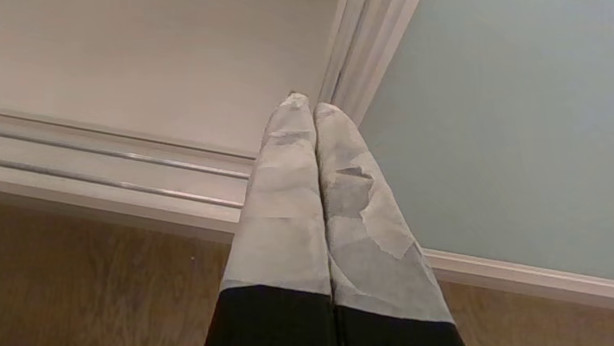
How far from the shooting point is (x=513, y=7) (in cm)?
27.6

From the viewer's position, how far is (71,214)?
2.297 feet

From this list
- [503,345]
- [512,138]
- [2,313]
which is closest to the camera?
[512,138]

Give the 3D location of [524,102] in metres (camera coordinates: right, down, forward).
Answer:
(0.146, -0.049, 0.359)

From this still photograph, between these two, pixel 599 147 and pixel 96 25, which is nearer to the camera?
pixel 599 147

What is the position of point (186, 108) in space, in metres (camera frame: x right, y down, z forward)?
(-0.171, -0.091, 0.709)

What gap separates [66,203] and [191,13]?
337mm

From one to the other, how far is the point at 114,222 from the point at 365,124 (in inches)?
18.09

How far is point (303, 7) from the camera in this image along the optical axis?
0.795 meters

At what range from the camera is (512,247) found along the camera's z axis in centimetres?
64.3

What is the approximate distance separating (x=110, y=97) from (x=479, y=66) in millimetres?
537

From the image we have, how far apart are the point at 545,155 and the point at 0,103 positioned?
66.7 centimetres

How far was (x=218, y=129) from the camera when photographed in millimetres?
706

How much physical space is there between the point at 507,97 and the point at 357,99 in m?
0.100

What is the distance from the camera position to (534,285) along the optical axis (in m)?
0.744

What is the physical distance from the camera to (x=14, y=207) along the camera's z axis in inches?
27.18

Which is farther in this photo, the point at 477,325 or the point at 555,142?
the point at 477,325

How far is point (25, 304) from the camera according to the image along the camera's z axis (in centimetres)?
64.7

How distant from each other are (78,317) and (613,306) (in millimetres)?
744

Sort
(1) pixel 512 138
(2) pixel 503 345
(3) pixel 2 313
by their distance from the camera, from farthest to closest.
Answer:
(2) pixel 503 345, (3) pixel 2 313, (1) pixel 512 138

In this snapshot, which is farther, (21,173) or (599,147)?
(21,173)

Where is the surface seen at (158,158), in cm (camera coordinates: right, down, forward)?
(-20.2, -2.1, 68.3)

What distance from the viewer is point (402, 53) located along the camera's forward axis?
1.043 feet
